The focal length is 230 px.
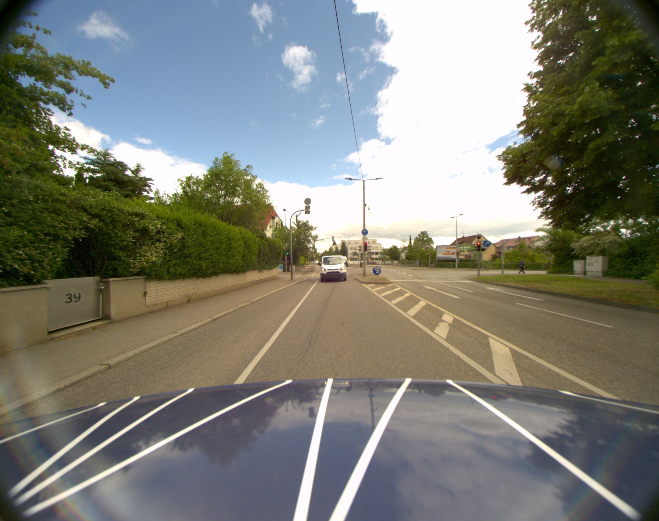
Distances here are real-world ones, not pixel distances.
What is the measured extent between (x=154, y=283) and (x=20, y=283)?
2936 mm

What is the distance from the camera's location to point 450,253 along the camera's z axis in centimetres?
4452

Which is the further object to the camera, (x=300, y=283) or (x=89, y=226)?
(x=300, y=283)

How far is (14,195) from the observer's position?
377cm

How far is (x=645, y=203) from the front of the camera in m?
8.47

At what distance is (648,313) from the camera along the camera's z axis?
22.1ft

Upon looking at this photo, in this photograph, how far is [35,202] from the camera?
399cm

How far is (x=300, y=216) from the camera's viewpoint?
104 ft

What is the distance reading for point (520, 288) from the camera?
12099mm

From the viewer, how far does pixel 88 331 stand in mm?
5214

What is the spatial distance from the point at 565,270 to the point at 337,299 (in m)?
20.7

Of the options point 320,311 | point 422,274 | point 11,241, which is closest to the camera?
point 11,241

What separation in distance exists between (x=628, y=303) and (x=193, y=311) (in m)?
14.5

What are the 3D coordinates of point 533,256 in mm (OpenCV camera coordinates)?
(32418, -1050, 37049)

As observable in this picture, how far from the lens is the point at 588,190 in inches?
363

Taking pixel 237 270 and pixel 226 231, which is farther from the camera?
pixel 237 270

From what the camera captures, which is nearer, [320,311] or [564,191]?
[320,311]

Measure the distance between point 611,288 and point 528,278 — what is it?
4740 mm

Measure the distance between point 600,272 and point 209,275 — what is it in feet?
79.8

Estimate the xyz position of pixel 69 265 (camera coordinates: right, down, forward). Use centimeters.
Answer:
(-626, 5, 555)

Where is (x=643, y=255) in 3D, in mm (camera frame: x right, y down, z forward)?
(19336, -481, 14303)

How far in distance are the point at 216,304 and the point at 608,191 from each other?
15545 mm

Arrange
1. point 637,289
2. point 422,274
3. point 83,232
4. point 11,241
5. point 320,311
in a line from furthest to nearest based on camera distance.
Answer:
1. point 422,274
2. point 637,289
3. point 320,311
4. point 83,232
5. point 11,241
